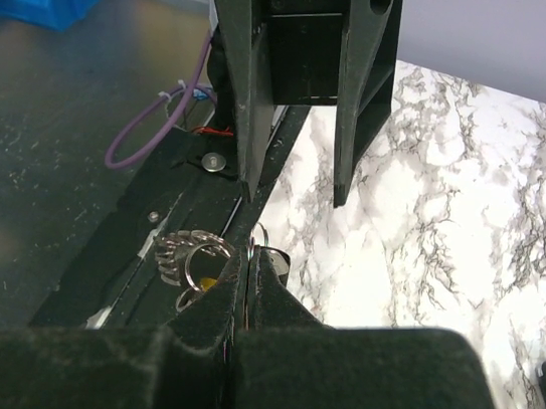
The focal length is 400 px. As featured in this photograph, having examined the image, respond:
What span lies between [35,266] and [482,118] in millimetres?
622

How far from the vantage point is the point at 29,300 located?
37.2 cm

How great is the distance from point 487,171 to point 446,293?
20.6 cm

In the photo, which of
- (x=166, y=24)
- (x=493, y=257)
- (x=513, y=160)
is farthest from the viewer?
(x=166, y=24)

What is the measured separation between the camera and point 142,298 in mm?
385

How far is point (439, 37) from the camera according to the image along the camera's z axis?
648 mm

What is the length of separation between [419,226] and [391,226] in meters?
0.035

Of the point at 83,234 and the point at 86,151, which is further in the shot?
the point at 86,151

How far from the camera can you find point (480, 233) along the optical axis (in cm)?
47.2

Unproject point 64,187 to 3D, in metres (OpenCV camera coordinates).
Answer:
(-0.240, -0.020, 0.449)

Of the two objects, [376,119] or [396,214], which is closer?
[376,119]

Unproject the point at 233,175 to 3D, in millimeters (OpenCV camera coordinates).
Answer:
(-48, -35, 480)

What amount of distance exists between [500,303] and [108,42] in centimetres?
64.4

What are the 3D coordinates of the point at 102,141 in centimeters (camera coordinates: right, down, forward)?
(-21.6, -8.0, 49.5)

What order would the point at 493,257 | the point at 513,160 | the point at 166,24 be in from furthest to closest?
1. the point at 166,24
2. the point at 513,160
3. the point at 493,257

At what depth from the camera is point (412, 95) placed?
0.610 meters

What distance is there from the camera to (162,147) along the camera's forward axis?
49.8 centimetres

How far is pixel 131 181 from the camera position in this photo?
463 millimetres

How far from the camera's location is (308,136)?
1.763 feet

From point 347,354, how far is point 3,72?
2.215 ft

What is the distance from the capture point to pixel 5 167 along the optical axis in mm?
458

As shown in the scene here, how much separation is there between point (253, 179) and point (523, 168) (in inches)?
20.27

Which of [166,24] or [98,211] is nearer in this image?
[98,211]
